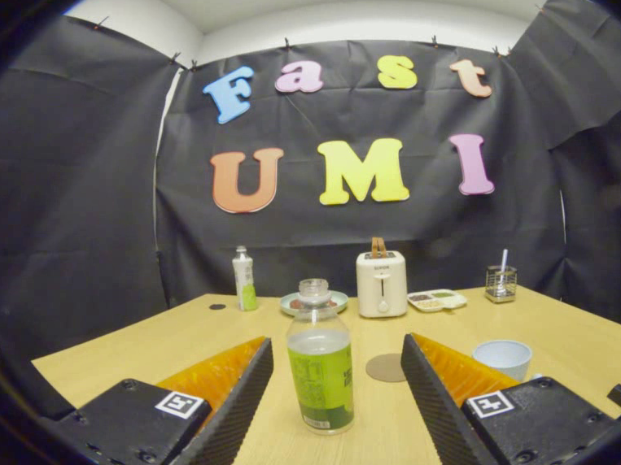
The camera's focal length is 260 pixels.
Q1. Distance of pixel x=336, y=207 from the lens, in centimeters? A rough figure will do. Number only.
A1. 92

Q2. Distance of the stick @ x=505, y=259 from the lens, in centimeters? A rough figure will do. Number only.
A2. 59

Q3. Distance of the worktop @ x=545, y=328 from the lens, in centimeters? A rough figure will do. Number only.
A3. 31

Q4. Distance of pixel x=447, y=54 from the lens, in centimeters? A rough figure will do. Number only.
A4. 87

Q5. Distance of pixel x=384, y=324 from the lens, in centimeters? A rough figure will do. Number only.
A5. 52

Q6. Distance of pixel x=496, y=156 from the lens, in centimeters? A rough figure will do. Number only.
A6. 82

